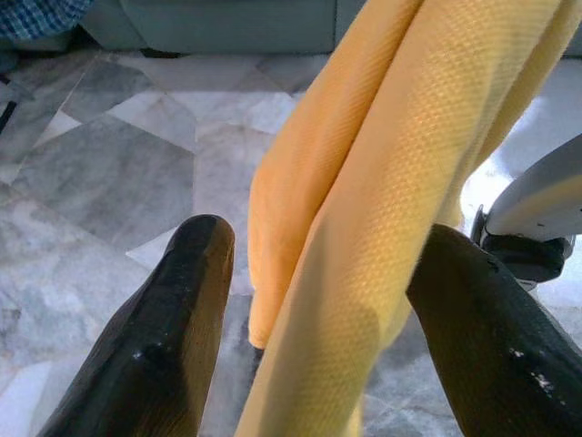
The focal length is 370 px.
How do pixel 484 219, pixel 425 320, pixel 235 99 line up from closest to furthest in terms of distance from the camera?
pixel 425 320, pixel 484 219, pixel 235 99

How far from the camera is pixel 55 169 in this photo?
964mm

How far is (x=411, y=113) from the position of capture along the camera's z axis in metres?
0.07

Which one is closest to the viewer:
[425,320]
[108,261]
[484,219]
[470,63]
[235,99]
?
[470,63]

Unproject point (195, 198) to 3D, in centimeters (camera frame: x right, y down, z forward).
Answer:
(-23.7, -4.8, 89.2)

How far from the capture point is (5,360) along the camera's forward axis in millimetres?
769

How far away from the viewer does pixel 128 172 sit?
0.94 m

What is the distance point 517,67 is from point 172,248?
0.08 metres

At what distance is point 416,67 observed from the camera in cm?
6.7

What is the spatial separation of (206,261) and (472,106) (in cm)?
5.8

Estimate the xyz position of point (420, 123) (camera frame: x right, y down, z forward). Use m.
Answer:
(0.023, -0.017, 0.065)

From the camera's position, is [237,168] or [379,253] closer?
[379,253]

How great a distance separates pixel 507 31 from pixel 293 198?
0.08m

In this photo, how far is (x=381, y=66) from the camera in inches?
3.16

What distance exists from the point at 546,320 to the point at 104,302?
0.89 meters

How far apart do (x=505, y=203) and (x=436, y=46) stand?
0.40 meters

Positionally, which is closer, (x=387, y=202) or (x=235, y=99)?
(x=387, y=202)

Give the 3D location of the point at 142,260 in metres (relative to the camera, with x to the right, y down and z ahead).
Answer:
(-0.344, 0.098, 0.834)

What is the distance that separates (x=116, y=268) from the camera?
832mm

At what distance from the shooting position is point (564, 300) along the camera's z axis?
2.381 feet

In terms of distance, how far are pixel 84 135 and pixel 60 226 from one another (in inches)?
10.66

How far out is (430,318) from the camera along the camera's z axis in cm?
8.3

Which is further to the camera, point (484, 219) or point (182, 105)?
point (182, 105)
